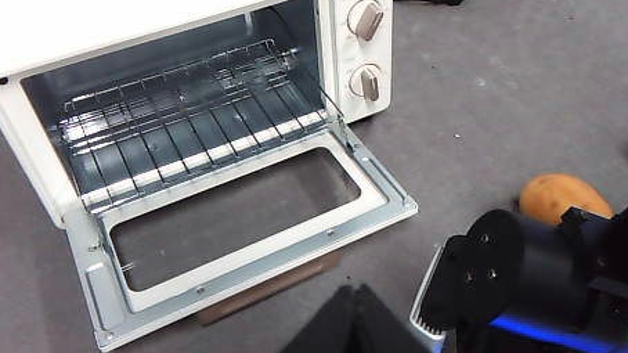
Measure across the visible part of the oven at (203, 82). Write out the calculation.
Actual size ≈ 35.7 cm
Edge pixels: (21, 164), (390, 0)
Apparent size = √((390 − 21)² + (164 − 0)²) = 404 px
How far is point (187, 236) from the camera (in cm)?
61.5
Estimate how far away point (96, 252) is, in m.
0.54
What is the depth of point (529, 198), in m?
0.59
